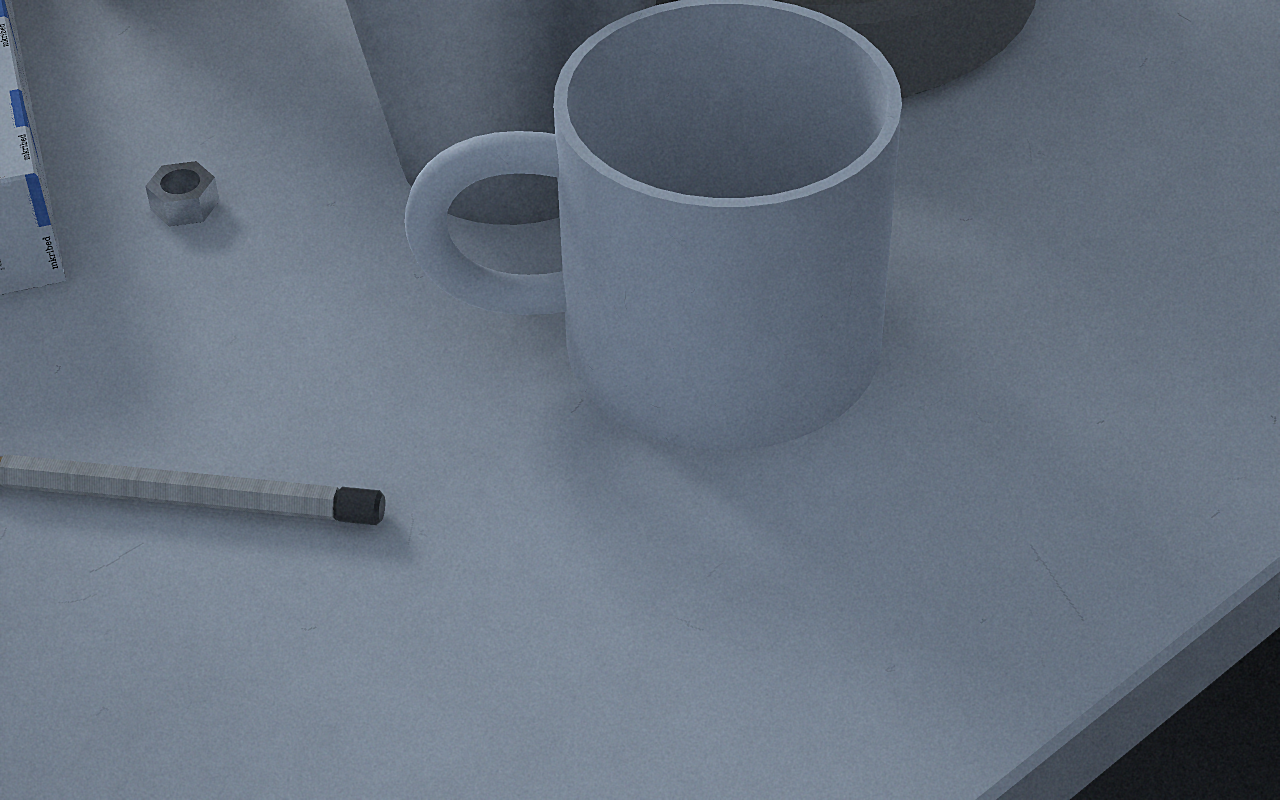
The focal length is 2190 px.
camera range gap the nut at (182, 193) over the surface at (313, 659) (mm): 115
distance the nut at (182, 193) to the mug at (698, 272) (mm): 179
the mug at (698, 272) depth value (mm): 485
